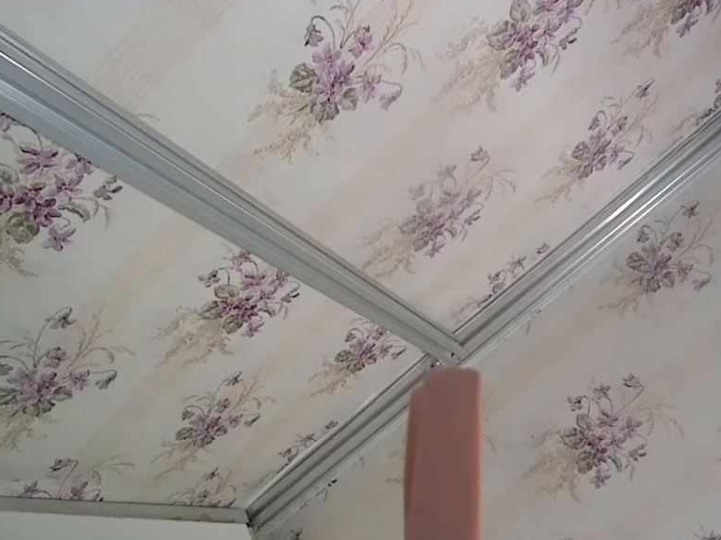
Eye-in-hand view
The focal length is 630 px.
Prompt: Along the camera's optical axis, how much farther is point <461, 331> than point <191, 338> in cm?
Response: My estimate is 20.5 cm.

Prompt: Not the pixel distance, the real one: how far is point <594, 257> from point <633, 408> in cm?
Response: approx 20.7 cm

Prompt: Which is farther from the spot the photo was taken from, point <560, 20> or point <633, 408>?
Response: Farther: point <633, 408>

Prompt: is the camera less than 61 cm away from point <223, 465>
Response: nope

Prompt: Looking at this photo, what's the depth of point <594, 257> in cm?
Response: It's about 86.4 cm away.

